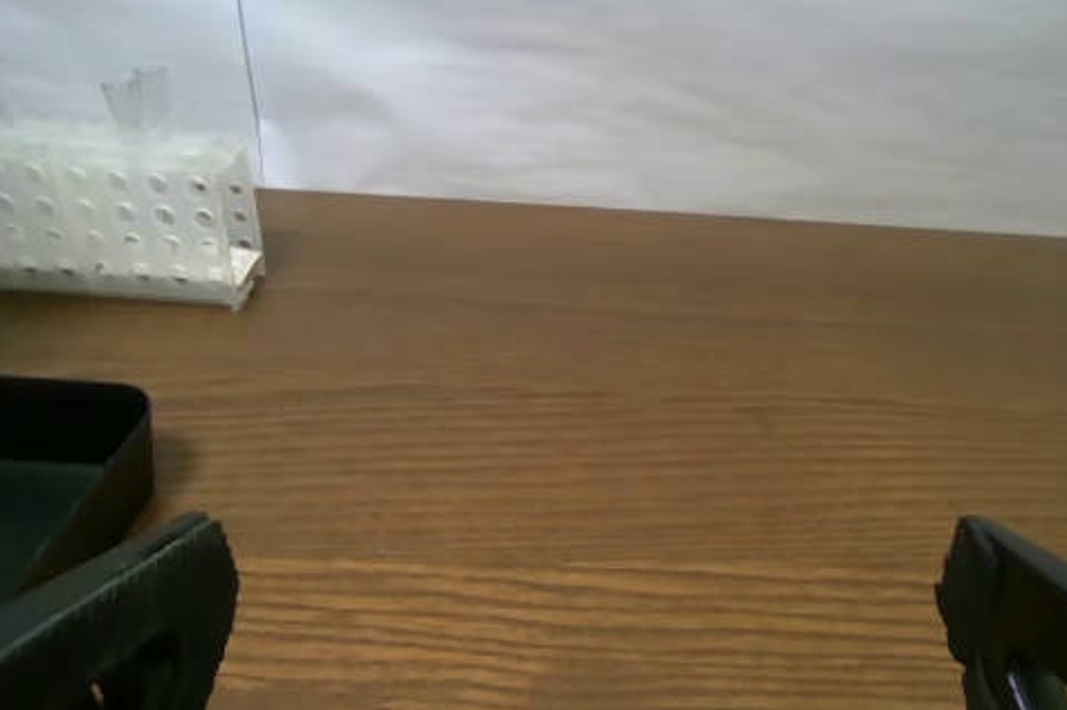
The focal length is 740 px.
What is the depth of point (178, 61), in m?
0.554
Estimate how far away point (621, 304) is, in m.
0.505
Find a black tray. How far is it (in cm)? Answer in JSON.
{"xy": [12, 459], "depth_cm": 33.6}
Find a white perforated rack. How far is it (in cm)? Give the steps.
Position in the image: (57, 210)
Edge pixels: (70, 289), (80, 130)
Span in the image = √((80 - 70)² + (289 - 130)²) = 159 px
Physical span ≈ 9.5 cm
Depth = focal length × physical span / span in the image = 740 × 9.5 / 159 = 44.2 cm
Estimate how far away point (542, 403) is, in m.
0.406
